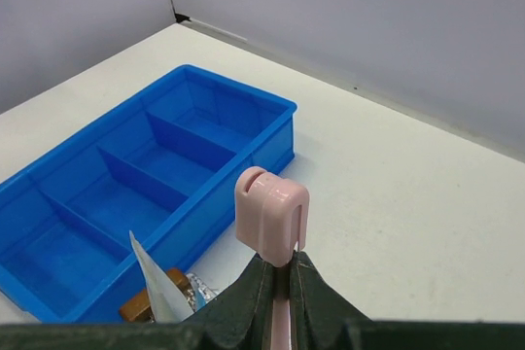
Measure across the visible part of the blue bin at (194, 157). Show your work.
True size ~ 35.3 cm
Edge pixels: (2, 291), (285, 100)
Size in the image = sqrt((285 - 2)**2 + (291 - 100)**2) = 341 px
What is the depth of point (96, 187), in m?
0.494
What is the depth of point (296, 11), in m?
0.654
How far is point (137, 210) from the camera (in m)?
0.474
